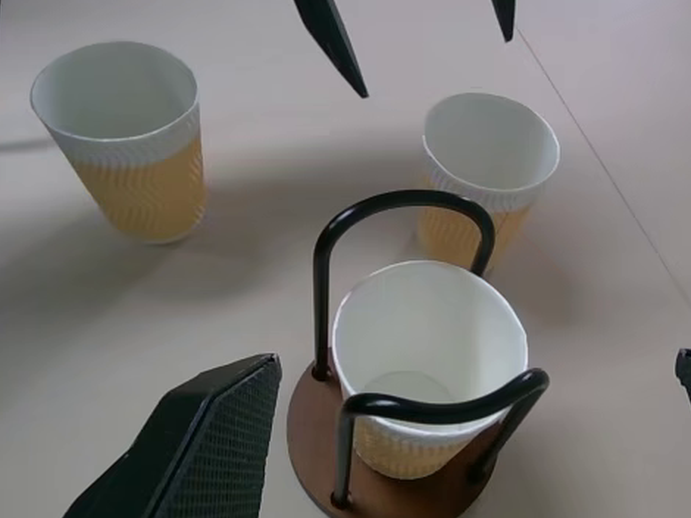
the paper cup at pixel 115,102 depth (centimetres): 29.5
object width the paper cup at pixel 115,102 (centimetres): 6.8
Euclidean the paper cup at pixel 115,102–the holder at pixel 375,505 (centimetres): 23.9
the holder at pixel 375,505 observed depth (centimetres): 25.5
